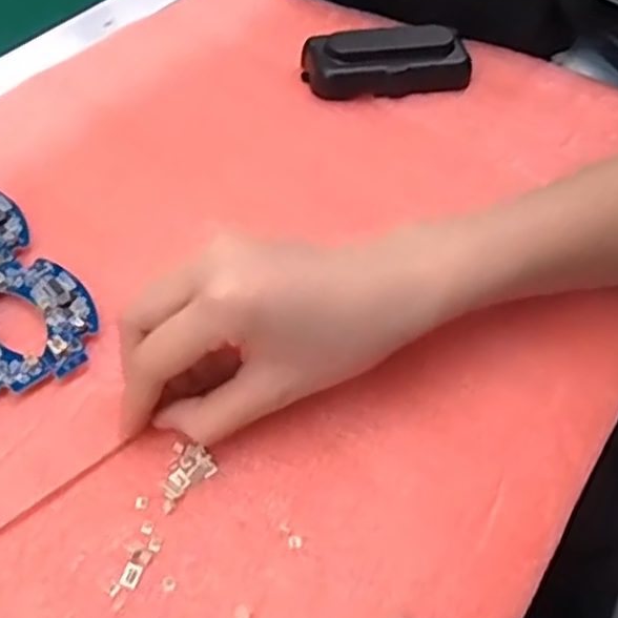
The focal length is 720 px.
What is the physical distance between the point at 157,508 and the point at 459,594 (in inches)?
4.82

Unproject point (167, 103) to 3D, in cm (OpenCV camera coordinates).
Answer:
(-8.6, -12.5, 42.5)

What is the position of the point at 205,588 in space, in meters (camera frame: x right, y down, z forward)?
(-0.039, 0.103, 0.287)

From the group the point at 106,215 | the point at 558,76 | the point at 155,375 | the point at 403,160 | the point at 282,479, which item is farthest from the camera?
the point at 558,76

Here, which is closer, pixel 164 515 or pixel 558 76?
pixel 164 515

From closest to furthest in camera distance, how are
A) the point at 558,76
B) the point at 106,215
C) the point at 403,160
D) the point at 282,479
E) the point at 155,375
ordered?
1. the point at 155,375
2. the point at 282,479
3. the point at 106,215
4. the point at 403,160
5. the point at 558,76

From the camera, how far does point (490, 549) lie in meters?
0.304

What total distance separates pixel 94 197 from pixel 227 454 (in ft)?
0.532

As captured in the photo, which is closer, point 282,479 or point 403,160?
point 282,479

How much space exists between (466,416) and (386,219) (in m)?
0.118

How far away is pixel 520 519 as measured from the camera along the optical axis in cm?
31.1

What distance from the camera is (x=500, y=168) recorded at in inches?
16.71

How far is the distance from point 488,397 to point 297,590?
0.396ft

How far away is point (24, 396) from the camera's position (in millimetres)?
322

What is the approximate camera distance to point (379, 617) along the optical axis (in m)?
0.284

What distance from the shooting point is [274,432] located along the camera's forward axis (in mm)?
324

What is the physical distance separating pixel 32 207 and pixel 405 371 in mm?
211

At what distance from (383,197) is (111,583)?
235 mm

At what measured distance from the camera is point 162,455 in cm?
31.2

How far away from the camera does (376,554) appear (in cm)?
29.6

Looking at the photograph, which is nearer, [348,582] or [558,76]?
[348,582]

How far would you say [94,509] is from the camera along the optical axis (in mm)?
300

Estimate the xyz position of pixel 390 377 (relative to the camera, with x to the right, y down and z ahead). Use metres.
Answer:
(0.038, 0.031, 0.343)
